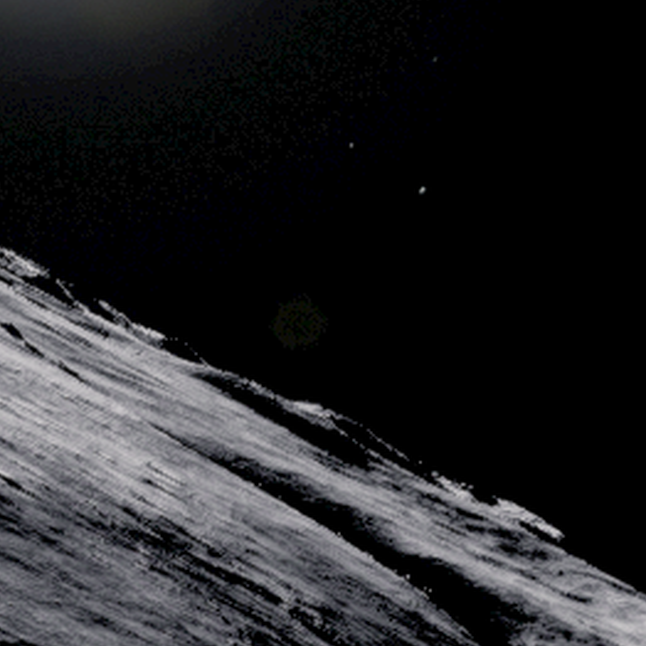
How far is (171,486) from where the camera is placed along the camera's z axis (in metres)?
27.8

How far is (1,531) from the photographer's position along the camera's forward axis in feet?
47.1

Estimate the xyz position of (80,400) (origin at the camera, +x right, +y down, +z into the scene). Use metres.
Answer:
(-11.66, 4.23, 38.83)

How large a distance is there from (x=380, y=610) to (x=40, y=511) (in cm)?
1572

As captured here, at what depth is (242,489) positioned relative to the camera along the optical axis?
3802 centimetres

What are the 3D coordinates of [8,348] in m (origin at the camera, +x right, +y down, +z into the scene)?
(-17.39, 2.08, 45.57)

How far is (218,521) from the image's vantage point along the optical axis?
26.4 metres

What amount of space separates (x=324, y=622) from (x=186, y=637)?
8.46m

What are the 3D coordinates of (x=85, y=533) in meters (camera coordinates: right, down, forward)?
(-5.22, 4.80, 17.07)

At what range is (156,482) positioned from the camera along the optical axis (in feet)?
89.3

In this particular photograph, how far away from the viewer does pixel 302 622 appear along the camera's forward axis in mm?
20791

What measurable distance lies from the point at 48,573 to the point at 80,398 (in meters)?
27.1

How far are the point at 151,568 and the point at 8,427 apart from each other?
7738 mm

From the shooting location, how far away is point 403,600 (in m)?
32.5

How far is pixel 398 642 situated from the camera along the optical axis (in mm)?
25417

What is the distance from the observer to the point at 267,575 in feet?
76.8
